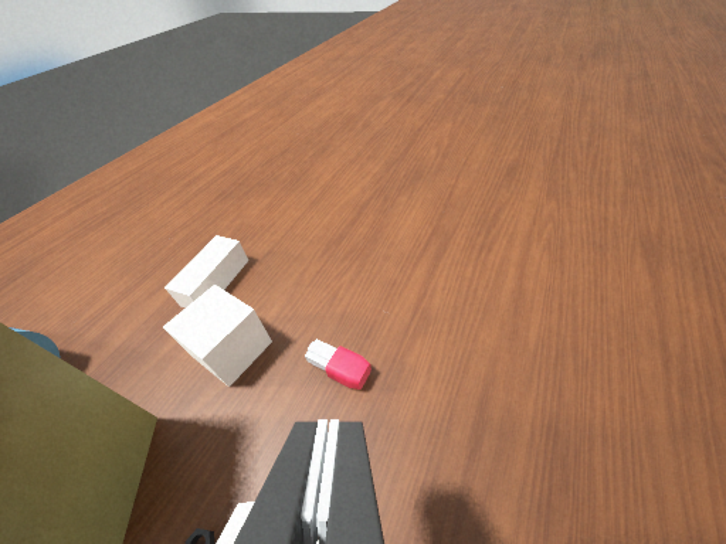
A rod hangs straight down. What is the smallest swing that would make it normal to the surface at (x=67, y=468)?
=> About 90°
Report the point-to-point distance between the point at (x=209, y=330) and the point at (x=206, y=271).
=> About 63 mm
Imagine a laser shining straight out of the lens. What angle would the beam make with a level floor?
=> About 48°
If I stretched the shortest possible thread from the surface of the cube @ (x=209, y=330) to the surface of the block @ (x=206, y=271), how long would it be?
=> About 21 mm
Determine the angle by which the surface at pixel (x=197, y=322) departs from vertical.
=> About 90°
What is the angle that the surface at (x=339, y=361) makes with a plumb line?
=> About 88°
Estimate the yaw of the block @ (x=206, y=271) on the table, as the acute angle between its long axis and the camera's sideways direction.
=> About 69°
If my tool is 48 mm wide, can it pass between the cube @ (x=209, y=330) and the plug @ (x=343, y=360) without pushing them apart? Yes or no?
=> No
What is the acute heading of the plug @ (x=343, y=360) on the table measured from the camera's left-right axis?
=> About 29°
